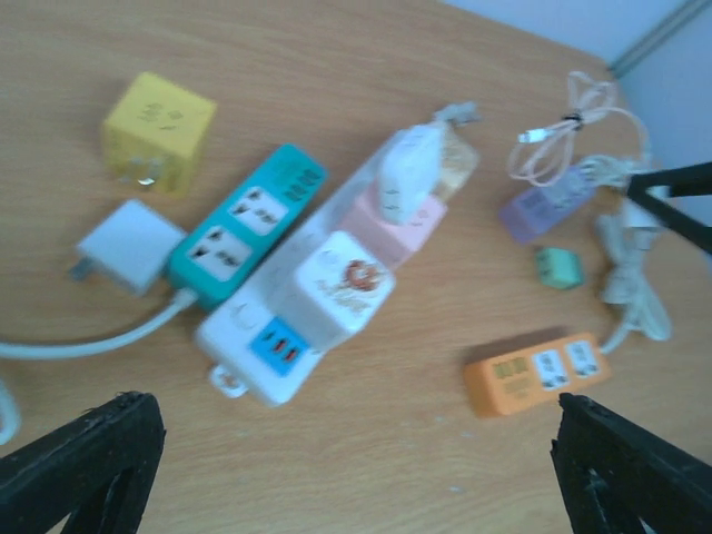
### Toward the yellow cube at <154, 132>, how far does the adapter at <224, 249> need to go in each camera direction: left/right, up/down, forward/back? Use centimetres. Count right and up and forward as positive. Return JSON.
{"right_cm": -4.4, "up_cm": 8.0, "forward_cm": -1.8}

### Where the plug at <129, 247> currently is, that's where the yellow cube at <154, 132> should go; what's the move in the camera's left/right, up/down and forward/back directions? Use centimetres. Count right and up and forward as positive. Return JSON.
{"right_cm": -1.3, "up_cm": -7.9, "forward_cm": -0.7}

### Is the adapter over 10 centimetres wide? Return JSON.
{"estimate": false}

